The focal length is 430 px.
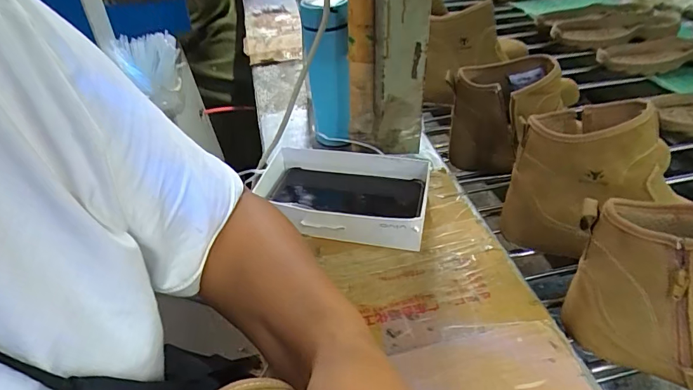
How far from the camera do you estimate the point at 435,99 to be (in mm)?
675

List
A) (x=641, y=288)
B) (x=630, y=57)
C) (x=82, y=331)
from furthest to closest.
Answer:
1. (x=630, y=57)
2. (x=641, y=288)
3. (x=82, y=331)

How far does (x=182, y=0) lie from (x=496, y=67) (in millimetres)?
663

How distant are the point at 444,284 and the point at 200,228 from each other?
243mm

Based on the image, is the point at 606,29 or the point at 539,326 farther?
the point at 606,29

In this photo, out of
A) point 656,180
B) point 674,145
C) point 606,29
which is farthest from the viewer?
point 606,29

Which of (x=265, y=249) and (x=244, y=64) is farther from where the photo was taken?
(x=244, y=64)

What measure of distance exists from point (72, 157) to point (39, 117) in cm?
2.0

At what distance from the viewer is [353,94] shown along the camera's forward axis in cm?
49.4

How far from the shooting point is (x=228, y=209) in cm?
31.8

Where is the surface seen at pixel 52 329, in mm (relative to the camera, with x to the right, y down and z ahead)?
(-128, 58, 185)

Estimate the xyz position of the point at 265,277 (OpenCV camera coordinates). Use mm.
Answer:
(-52, 53, 276)

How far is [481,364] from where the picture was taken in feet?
1.15

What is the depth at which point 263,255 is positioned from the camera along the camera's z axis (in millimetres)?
288

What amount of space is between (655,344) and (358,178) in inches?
12.87

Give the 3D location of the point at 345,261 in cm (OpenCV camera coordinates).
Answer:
(-0.1, 6.9, 44.2)

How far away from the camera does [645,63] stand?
84.3 cm

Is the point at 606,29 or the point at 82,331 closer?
the point at 82,331

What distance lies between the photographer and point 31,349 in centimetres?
17.7

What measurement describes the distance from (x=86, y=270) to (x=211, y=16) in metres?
1.13

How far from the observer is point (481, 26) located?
694 mm

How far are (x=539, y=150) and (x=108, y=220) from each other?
1.306ft

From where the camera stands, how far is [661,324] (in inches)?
13.21
